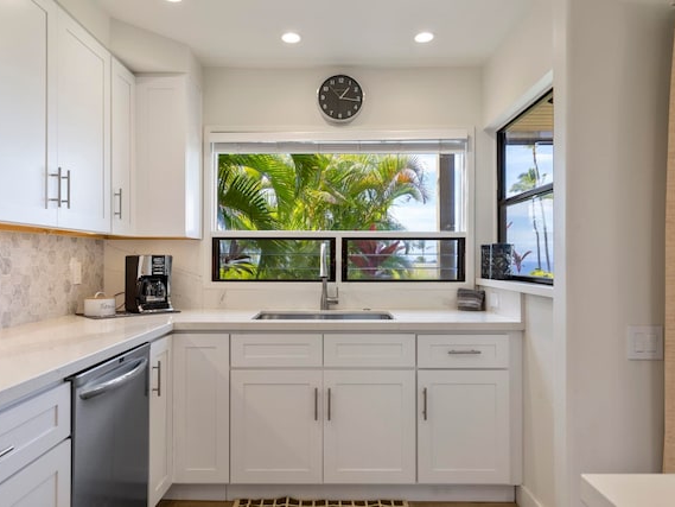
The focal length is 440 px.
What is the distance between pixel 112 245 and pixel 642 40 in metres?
2.79

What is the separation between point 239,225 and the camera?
2.94 m

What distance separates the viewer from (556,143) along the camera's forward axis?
1447mm

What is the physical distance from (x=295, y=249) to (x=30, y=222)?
1.56m

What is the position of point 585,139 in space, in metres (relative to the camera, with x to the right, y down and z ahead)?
(0.76, -0.35, 1.39)

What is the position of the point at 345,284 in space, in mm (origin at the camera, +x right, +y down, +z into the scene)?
(52, 201, 2888)

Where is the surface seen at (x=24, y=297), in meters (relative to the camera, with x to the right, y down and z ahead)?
(-1.47, 0.21, 2.03)

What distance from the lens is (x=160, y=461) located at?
2070mm

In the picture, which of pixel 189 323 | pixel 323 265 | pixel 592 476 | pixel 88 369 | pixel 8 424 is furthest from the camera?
pixel 323 265

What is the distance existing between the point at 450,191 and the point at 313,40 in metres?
1.27

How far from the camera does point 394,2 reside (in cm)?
214

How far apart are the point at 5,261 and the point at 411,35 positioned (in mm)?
2310

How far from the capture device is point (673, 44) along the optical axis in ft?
4.48

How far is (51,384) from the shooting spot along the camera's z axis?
125cm

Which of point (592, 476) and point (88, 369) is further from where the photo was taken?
point (88, 369)

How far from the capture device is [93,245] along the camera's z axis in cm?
263

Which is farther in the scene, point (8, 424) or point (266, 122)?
point (266, 122)

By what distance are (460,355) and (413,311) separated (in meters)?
0.53

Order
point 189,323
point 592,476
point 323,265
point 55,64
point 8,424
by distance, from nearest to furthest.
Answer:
point 592,476 → point 8,424 → point 55,64 → point 189,323 → point 323,265

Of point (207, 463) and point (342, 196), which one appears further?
point (342, 196)

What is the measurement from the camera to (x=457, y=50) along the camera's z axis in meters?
2.64

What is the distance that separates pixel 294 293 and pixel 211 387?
2.79 feet

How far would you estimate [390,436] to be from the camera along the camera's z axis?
2246mm
